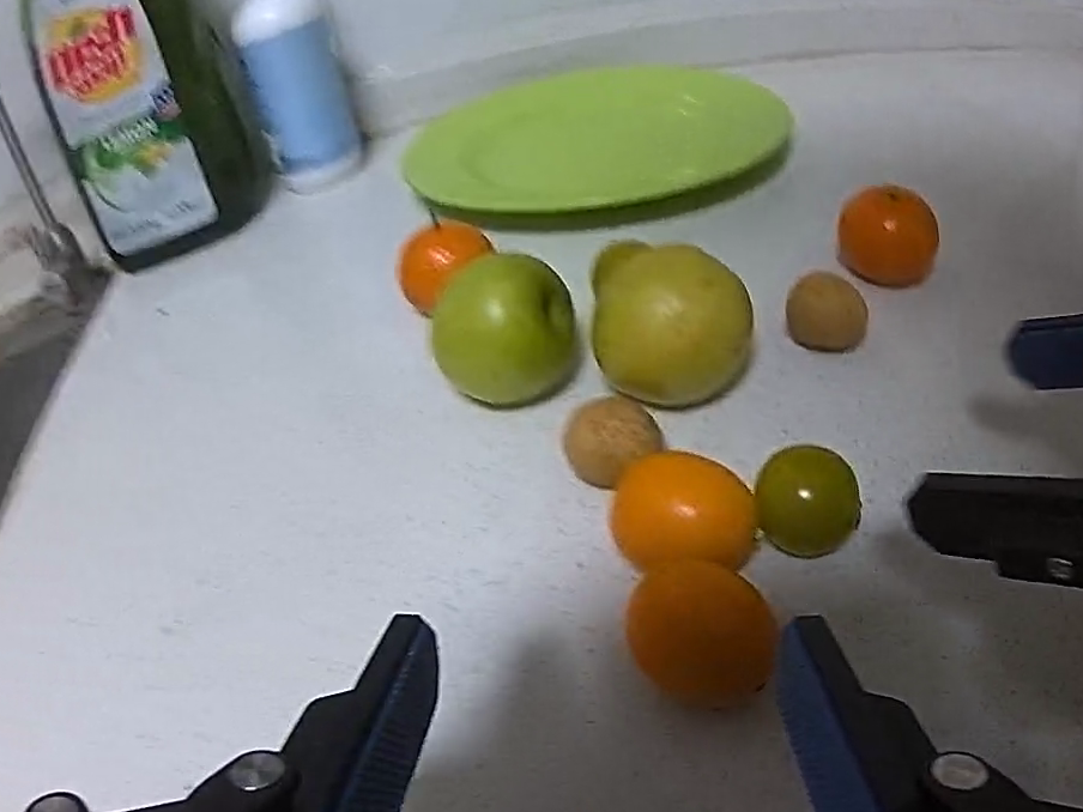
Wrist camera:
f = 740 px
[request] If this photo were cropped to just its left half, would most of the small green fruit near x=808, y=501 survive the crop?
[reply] no
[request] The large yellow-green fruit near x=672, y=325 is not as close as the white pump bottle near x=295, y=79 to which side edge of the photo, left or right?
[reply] left
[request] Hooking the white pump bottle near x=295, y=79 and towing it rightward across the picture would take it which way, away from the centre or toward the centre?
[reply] toward the centre
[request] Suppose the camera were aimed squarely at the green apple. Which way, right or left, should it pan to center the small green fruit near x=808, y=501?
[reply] right
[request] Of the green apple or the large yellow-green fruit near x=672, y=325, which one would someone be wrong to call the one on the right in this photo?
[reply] the green apple
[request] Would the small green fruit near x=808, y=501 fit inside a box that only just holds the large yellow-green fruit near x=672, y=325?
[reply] yes
